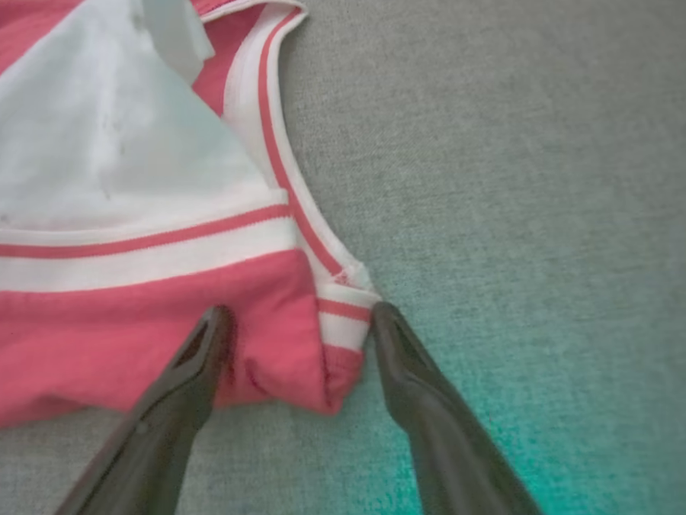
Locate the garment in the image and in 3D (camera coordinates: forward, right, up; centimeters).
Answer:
(34, 324), at (9.8, -9.1, -1.9)

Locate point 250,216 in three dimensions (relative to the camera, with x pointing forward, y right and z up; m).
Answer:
(0.104, -0.026, 0.012)

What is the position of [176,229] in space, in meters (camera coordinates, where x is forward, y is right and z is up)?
(0.105, -0.048, 0.008)

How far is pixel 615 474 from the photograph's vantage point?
0.086 meters

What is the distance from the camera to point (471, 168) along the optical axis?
123 millimetres

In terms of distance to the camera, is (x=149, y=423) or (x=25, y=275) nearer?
(x=149, y=423)

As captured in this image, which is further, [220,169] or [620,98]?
[620,98]

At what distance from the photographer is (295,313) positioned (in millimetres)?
97

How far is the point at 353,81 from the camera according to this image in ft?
0.474

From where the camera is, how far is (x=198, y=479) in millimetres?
88

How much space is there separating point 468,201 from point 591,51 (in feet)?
0.254

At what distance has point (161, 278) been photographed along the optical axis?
0.100m

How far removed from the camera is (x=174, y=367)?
0.259 ft

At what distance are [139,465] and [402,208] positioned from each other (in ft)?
0.309

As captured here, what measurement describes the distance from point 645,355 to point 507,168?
0.201 feet

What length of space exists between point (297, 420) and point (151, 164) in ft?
0.271

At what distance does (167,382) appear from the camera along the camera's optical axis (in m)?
0.074

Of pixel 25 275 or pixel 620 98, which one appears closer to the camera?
pixel 25 275
